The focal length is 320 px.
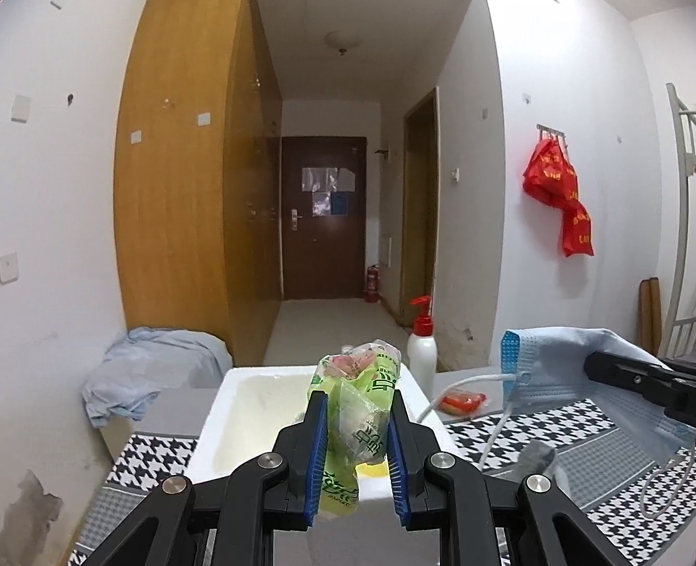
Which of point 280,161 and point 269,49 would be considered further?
point 280,161

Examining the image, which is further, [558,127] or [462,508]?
[558,127]

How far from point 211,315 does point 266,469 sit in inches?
57.99

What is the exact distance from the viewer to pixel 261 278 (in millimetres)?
2364

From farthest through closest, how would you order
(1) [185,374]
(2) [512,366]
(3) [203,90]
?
(3) [203,90] → (1) [185,374] → (2) [512,366]

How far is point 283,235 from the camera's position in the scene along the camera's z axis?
3.850 metres

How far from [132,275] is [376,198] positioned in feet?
10.186

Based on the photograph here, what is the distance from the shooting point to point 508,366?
0.137 meters

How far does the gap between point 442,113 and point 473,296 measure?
1.290 metres

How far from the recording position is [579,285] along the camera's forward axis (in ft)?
4.826

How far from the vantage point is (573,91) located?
123.2 centimetres

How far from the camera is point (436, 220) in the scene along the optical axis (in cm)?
216.4

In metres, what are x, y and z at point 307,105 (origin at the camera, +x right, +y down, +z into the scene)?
(-0.514, -2.254, 3.559)

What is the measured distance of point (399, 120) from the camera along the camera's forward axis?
2.877 meters

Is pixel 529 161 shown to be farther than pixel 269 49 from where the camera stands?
No

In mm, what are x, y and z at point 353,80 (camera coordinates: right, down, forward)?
(52, -2231, 2988)

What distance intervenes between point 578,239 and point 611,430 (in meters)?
1.291

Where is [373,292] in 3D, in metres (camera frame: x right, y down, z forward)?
(0.315, 0.114, 3.922)

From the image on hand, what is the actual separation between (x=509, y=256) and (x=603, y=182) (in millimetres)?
881

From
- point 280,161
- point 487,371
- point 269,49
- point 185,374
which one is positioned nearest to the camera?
point 487,371

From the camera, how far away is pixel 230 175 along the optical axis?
1.435m

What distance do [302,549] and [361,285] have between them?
395.3 cm

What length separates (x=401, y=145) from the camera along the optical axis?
2904 mm
